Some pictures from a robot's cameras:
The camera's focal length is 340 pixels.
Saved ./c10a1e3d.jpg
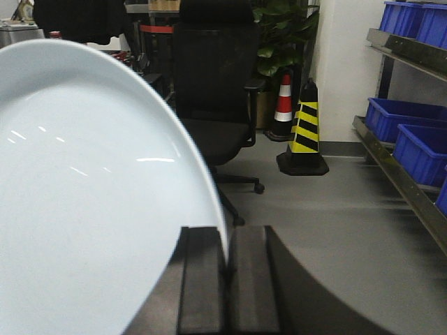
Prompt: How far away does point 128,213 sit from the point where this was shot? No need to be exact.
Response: The camera is 6 in from point 128,213.

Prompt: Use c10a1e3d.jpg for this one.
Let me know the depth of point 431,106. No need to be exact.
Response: Close to 83 in.

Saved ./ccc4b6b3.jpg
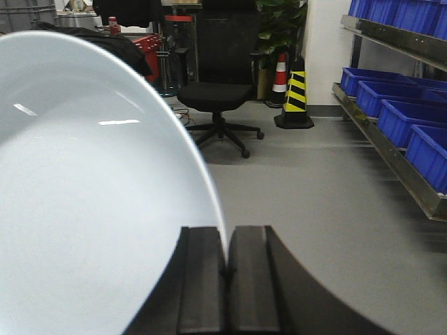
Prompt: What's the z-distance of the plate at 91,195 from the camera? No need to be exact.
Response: Around 6 in.

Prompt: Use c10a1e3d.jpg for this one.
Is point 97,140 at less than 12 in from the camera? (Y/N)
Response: Y

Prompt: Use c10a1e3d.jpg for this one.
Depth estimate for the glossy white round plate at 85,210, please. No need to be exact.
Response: Around 6 in.

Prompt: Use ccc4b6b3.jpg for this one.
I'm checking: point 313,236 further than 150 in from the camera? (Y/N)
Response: N

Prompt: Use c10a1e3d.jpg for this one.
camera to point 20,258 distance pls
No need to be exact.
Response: Its depth is about 7 in.

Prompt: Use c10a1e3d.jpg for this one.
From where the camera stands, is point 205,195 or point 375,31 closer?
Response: Point 205,195, I think.

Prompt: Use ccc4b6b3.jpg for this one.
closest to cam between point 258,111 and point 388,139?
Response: Point 388,139 is closest.

